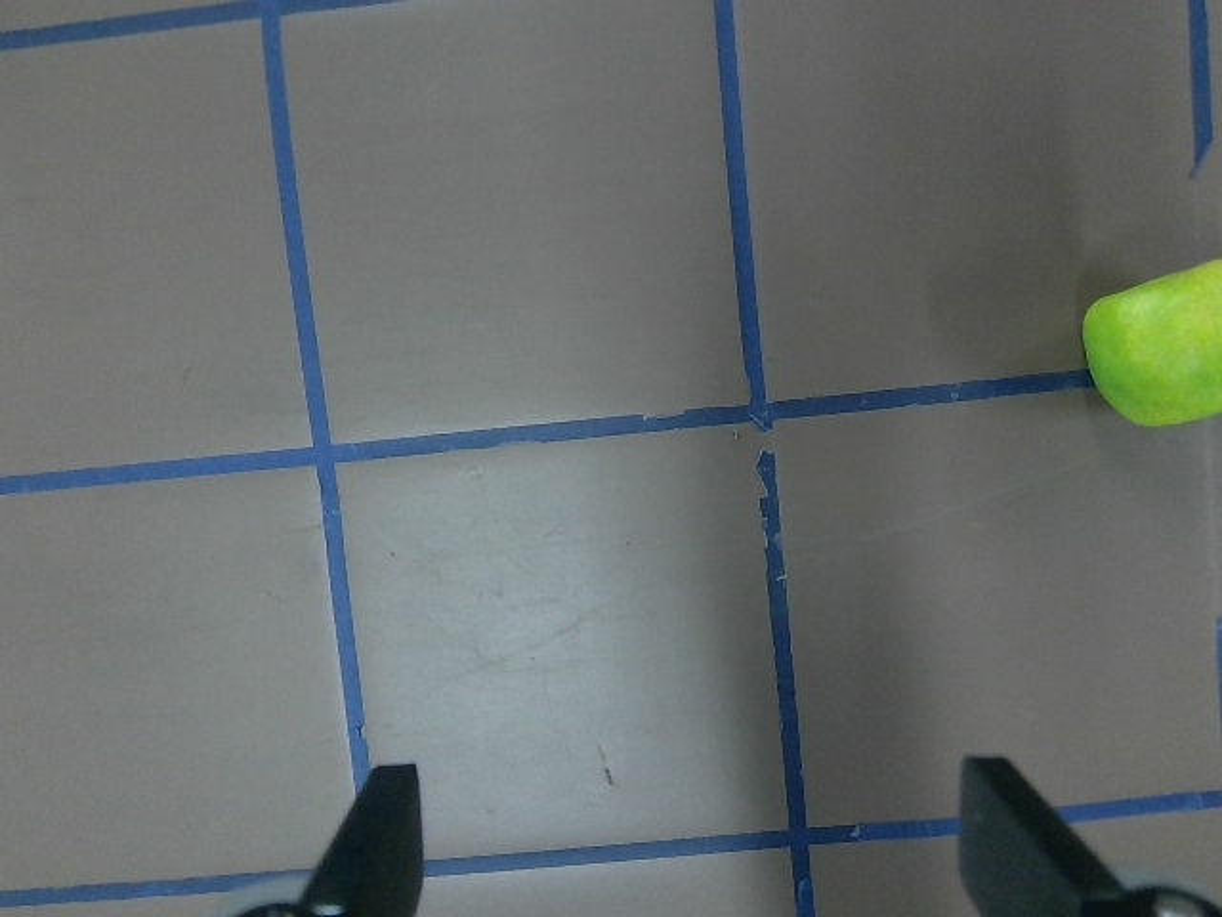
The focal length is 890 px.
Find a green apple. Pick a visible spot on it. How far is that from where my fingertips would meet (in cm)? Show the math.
Where the fingertips would meet: at (684, 779), depth ≈ 16.0 cm
Green apple: at (1152, 335), depth ≈ 41.4 cm
Forward = object depth - fingertip depth = 41.4 - 16.0 = 25.4 cm
Right of the fingertips ≈ 23.9 cm
Down from the fingertips ≈ -11.7 cm
Total distance = √(forward² + right² + down²) = √(25.4² + 23.9² + (-11.7)²) = 36.8 cm
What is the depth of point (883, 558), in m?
0.479
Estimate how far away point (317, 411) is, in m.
0.481
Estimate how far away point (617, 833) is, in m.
0.495
